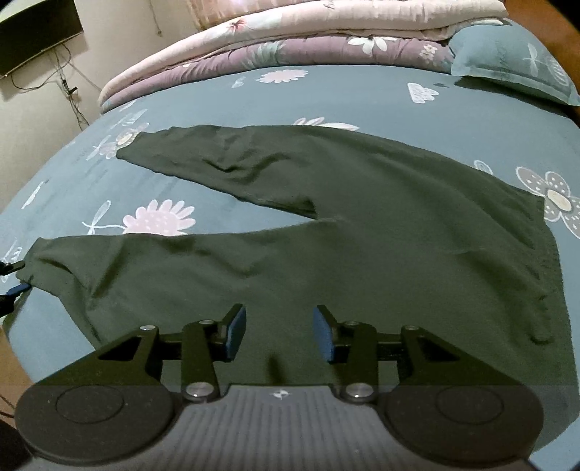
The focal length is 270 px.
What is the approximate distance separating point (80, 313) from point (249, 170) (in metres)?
0.296

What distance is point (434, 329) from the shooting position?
0.181 m

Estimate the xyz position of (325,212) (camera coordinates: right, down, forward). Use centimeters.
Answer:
(4.0, -3.7, 26.9)

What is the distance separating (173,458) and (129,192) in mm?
479

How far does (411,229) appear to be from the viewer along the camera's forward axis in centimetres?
24.2

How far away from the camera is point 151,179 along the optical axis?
1.377ft

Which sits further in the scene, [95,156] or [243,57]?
[243,57]

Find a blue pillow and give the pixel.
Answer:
(508, 61)

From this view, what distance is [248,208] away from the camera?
12.53 inches

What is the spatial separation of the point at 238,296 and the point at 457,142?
0.390 meters

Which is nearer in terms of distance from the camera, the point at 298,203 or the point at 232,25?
the point at 298,203

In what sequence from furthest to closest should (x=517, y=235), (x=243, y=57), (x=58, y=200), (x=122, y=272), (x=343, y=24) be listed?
(x=243, y=57) > (x=343, y=24) > (x=58, y=200) > (x=122, y=272) > (x=517, y=235)

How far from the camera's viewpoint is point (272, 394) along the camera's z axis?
56 millimetres

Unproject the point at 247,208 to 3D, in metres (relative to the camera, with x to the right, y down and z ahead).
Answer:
(-0.047, -0.048, 0.319)

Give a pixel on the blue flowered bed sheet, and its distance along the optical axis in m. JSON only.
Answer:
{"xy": [362, 97], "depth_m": 0.479}

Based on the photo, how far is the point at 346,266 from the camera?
23.2 centimetres

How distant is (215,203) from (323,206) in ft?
0.485

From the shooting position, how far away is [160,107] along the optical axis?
2.408ft

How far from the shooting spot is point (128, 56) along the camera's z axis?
1.584 meters
